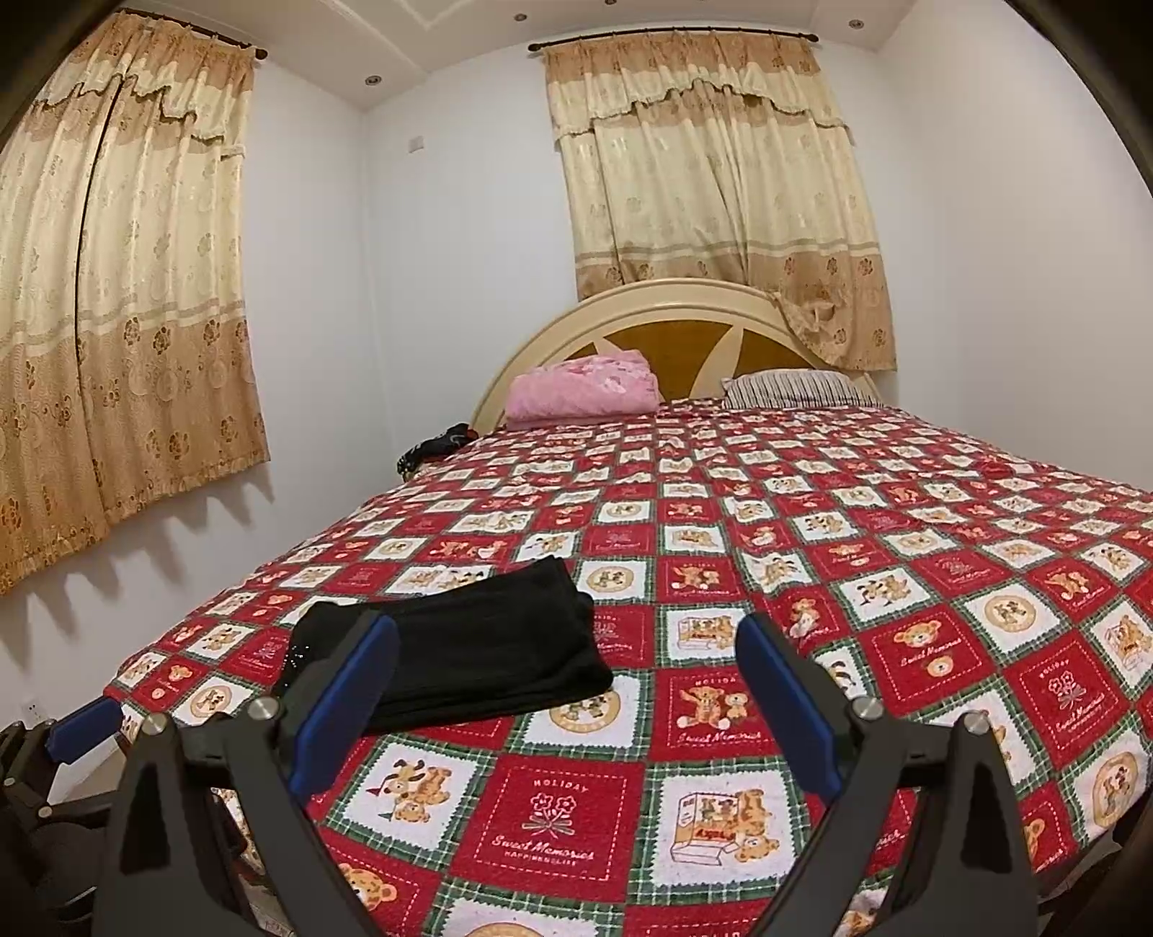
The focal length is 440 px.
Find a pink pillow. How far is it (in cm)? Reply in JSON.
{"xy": [598, 385], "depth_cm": 157.0}
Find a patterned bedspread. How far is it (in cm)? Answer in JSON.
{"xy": [726, 502], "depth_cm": 62.6}
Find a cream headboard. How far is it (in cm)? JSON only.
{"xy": [702, 333], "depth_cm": 175.3}
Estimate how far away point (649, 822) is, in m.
0.186
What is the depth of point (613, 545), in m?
0.538
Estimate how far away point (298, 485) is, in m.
1.580
